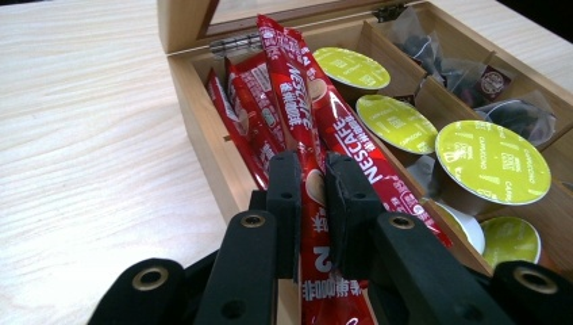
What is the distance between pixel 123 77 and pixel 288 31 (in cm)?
20.5

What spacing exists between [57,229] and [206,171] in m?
0.10

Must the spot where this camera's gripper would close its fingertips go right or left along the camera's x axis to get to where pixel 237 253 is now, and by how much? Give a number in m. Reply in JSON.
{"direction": "left", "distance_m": 0.020}

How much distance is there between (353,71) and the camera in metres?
0.19

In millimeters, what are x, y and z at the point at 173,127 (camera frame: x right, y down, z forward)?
(-95, -29, 246)

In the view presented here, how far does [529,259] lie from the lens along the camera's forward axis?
0.454 ft

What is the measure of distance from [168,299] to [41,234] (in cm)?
19.0

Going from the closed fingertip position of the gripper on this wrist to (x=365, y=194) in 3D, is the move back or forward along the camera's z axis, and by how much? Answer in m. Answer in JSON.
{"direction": "back", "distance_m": 0.036}

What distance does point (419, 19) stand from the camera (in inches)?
9.81

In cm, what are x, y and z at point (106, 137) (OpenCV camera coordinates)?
(-14.5, -2.0, 23.4)

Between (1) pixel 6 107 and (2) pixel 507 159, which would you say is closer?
(2) pixel 507 159

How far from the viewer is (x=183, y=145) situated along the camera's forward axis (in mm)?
236

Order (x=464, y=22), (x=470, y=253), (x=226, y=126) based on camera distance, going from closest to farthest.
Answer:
(x=470, y=253) → (x=226, y=126) → (x=464, y=22)

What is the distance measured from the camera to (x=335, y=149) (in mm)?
156

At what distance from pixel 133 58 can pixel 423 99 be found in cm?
27.5

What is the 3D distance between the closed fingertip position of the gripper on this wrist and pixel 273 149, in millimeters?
43

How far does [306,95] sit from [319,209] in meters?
0.05

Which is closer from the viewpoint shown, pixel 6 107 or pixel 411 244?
pixel 411 244

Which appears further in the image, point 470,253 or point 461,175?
point 461,175

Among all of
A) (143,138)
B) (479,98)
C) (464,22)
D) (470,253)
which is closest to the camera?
(470,253)

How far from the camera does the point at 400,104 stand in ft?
0.61

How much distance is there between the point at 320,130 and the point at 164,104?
6.53 inches

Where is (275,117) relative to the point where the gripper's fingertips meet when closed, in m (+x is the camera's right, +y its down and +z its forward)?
(-0.016, -0.033, 0.053)

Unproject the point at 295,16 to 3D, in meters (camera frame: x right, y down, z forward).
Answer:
(0.006, -0.099, 0.199)

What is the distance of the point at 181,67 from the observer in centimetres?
17.7

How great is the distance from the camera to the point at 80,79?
0.27 metres

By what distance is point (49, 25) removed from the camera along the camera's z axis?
1.046ft
